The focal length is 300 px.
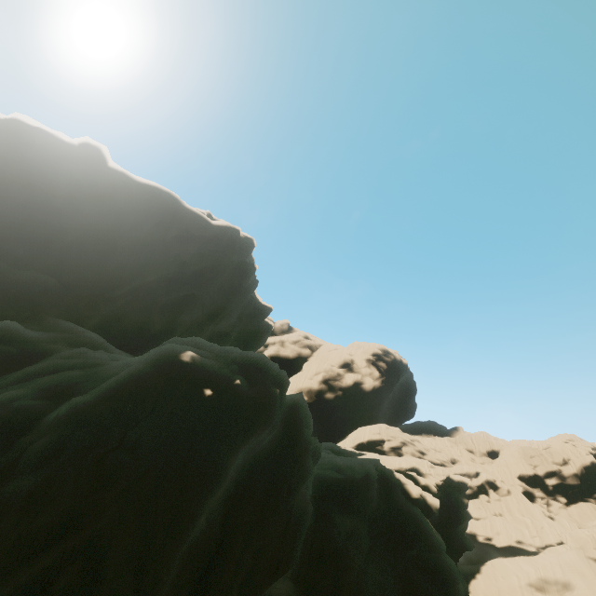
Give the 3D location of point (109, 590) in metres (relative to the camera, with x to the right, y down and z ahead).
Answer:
(-5.18, 8.05, 8.19)

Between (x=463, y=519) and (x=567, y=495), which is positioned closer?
(x=463, y=519)

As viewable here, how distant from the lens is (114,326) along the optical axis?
26125mm

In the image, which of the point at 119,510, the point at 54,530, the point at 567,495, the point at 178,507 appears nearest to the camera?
the point at 54,530

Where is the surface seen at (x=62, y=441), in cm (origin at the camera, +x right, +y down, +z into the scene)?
(-757, 463, 959)

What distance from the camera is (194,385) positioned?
12523mm

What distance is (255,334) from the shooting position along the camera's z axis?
53.4 meters

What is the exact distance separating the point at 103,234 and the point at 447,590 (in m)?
39.6

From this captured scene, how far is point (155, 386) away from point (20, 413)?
442cm

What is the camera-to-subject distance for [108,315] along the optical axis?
26.4 metres

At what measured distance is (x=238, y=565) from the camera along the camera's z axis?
41.1 ft

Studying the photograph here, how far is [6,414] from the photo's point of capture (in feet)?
34.3

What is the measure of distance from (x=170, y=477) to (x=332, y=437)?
73629 mm

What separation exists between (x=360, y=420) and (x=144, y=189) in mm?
73075

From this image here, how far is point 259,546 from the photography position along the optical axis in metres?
13.2

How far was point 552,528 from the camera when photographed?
4069cm

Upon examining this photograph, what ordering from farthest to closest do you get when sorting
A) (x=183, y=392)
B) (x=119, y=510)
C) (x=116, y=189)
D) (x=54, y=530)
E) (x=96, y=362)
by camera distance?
(x=116, y=189) > (x=96, y=362) > (x=183, y=392) > (x=119, y=510) > (x=54, y=530)

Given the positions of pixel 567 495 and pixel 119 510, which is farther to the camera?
pixel 567 495

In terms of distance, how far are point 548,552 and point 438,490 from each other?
21.5 metres

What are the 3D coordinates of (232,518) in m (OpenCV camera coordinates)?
(-3.10, 10.39, 14.05)

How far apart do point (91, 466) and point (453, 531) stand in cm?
3626

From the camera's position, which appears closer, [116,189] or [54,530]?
[54,530]

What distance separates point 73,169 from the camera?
27.6 meters
